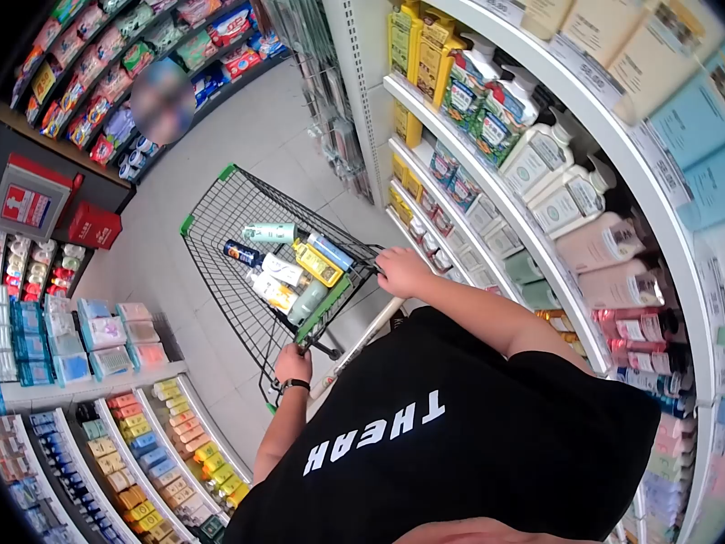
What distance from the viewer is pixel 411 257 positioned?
601 millimetres

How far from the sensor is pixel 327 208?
1721 mm

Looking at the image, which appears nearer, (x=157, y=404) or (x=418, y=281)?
(x=418, y=281)

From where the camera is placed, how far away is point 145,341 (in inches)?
52.17

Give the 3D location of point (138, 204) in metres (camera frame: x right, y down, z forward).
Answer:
(-2.204, -0.670, 1.998)

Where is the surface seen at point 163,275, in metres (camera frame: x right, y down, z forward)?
(-1.632, 0.020, 1.846)

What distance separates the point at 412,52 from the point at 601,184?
0.434 meters

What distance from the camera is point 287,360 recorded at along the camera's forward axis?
0.643 m

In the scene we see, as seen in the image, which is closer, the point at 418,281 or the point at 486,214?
the point at 418,281

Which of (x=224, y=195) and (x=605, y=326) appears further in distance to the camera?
(x=224, y=195)

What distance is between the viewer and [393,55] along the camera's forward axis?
481 mm

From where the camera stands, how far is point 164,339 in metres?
1.526

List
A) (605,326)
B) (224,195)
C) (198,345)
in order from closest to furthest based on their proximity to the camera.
(605,326), (224,195), (198,345)

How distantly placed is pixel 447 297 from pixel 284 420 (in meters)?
0.410

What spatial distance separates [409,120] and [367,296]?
113.1 centimetres

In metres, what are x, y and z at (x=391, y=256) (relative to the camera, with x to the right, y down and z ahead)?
(0.064, -0.035, 0.622)

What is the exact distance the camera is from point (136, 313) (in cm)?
139.6

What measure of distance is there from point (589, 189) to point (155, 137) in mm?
2879

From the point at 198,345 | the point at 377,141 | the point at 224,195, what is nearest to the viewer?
the point at 377,141

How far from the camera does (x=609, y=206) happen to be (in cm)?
29.4

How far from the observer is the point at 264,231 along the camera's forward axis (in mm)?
1151

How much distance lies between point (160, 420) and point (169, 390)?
0.243 metres

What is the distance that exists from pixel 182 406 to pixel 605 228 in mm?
2092
